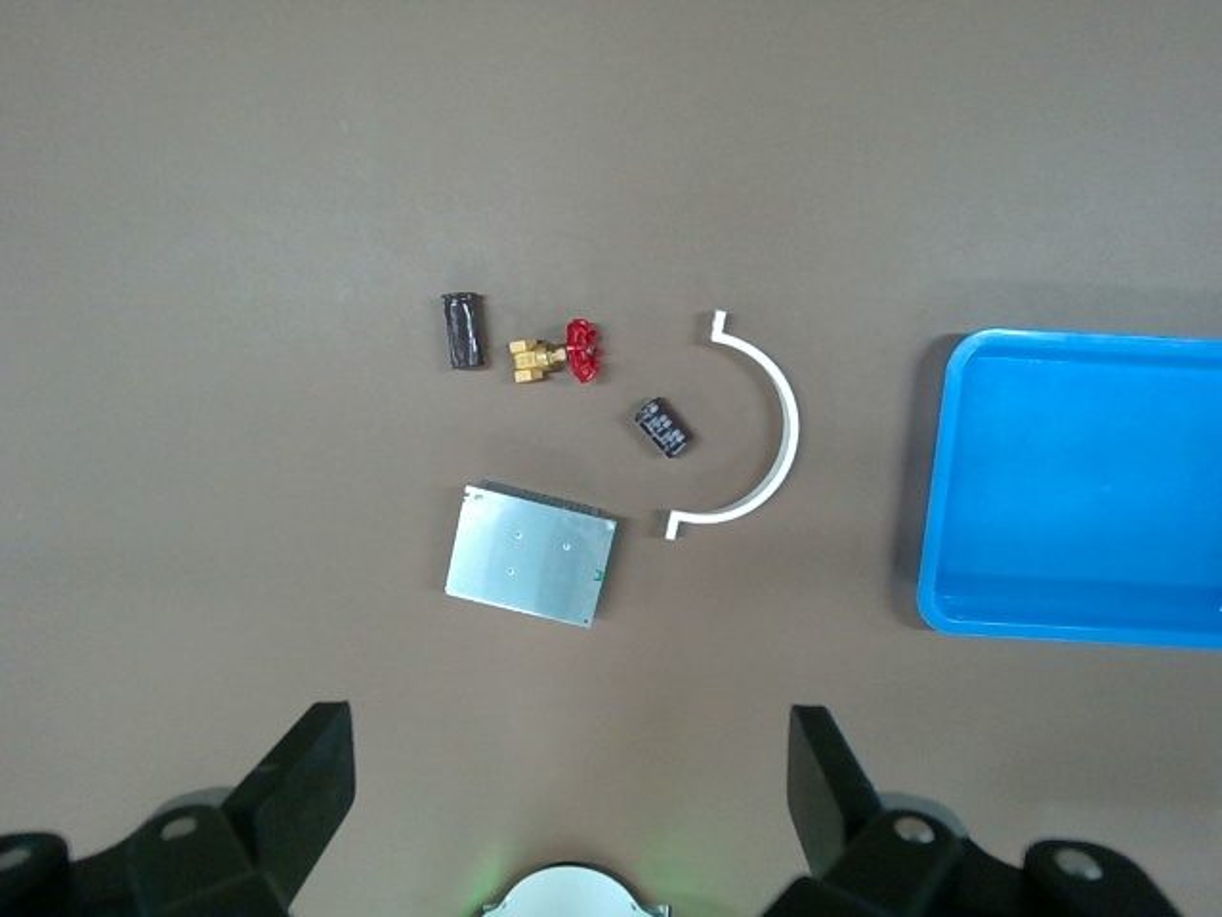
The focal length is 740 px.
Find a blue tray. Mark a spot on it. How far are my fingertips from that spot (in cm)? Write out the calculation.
Where the fingertips would meet: at (570, 746), depth ≈ 16.4 cm
Blue tray: at (1075, 520), depth ≈ 65.3 cm
Forward = object depth − fingertip depth = 65.3 − 16.4 = 48.9 cm
Right of the fingertips ≈ 41.8 cm
Down from the fingertips ≈ -1.4 cm
Total distance = √(forward² + right² + down²) = √(48.9² + 41.8² + (-1.4)²) = 64.3 cm
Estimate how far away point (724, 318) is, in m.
0.631
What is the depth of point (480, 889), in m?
0.730
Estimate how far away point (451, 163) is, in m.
0.613
